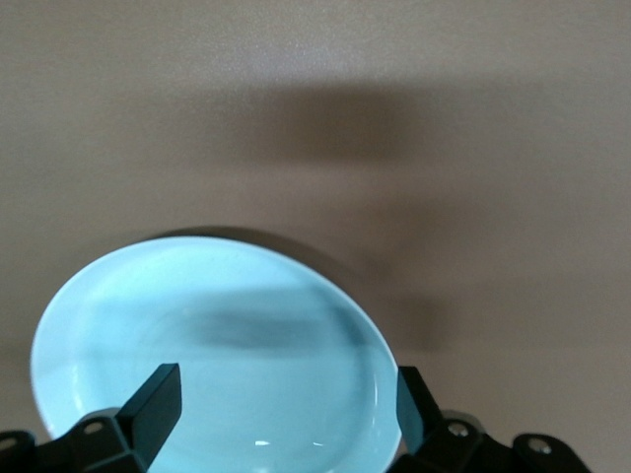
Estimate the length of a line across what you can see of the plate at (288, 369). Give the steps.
True size ≈ 17.8 cm
Edges: (32, 354), (391, 354)
Size in pixels = 391 − 32 = 359 px
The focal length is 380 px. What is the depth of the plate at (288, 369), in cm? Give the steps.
Depth = focal length × true size / size in pixels = 380 × 17.8 / 359 = 18.8 cm
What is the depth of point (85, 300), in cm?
18.4
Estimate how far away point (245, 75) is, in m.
0.153
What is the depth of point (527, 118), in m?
0.153
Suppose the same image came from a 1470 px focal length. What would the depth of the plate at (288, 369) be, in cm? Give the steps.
Depth = focal length × true size / size in pixels = 1470 × 17.8 / 359 = 72.9 cm
